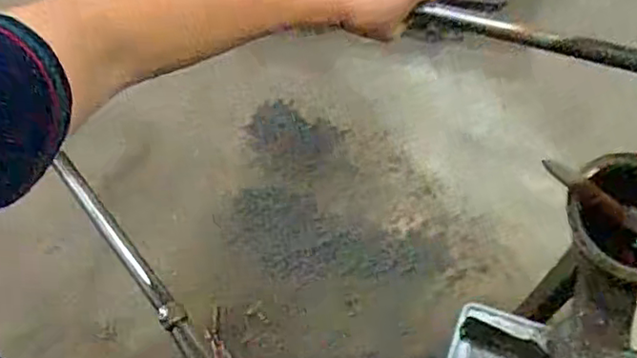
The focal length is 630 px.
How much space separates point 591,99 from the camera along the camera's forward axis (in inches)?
53.87

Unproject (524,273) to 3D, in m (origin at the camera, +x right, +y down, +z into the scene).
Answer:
(0.457, 0.210, 1.394)

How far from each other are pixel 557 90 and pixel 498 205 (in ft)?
0.93

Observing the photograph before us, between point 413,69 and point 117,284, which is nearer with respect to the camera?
point 117,284

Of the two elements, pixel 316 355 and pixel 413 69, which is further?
pixel 413 69

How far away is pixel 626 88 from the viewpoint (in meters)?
1.34

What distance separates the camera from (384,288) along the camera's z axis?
1453 mm

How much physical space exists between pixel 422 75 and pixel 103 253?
0.83 metres

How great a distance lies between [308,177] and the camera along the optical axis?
1.58 metres

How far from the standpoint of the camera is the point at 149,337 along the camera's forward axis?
4.329 feet

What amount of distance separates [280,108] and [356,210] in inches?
12.54

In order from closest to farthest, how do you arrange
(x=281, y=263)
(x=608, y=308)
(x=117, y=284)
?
(x=608, y=308) → (x=117, y=284) → (x=281, y=263)

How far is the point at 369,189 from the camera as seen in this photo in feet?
5.21

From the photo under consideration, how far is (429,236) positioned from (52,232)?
835 millimetres

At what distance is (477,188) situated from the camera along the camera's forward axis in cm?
150.4

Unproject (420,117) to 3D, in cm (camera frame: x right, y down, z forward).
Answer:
(25.1, -15.2, 157.2)

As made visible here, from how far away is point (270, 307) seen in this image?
1383mm

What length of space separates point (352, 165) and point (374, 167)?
0.06m

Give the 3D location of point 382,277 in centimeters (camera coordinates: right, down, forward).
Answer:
(15.1, 23.1, 147.7)

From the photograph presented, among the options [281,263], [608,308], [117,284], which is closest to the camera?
[608,308]

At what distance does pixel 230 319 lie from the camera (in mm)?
1358

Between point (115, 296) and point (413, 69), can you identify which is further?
point (413, 69)

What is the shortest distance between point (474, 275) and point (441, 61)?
1.643 ft
